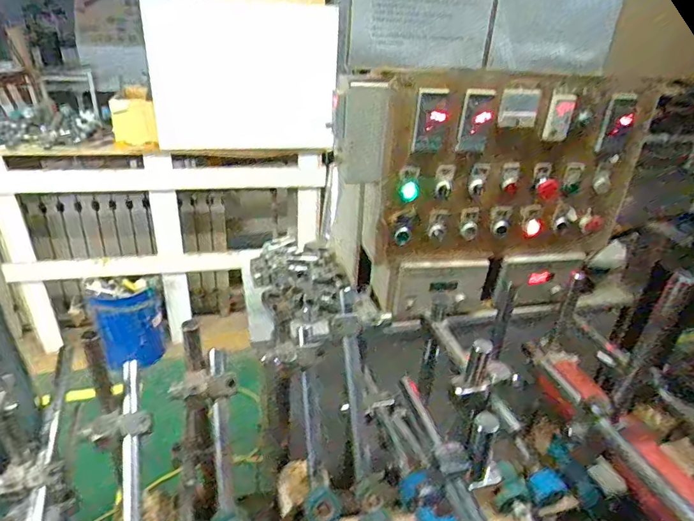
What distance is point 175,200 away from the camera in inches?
86.09

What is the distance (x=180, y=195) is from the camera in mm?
2255

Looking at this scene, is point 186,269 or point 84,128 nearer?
point 84,128

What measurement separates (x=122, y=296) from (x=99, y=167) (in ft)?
1.880

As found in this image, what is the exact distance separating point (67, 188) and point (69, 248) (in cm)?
27.1

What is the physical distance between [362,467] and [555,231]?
582mm

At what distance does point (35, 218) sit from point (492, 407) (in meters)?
2.109

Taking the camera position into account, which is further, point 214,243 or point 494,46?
point 214,243

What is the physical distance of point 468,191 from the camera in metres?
0.857

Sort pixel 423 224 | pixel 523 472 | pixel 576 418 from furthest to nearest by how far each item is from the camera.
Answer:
pixel 423 224 > pixel 523 472 > pixel 576 418

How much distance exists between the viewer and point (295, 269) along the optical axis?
3.448 feet

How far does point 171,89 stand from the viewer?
6.672 feet

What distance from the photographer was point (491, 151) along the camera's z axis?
825mm

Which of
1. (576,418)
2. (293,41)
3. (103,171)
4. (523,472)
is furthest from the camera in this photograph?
(103,171)

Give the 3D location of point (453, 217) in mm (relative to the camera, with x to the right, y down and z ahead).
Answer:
(191, -78, 856)

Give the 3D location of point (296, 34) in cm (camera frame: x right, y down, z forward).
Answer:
(-18.9, -84.9, 178.8)

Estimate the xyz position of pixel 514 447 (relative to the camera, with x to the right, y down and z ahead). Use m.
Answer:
(0.259, 0.290, 0.735)

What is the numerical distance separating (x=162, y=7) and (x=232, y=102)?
433 mm

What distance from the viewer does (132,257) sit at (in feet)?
7.180

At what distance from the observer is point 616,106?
823 mm

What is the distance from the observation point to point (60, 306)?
2.234 m

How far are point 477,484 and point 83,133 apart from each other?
6.545 ft
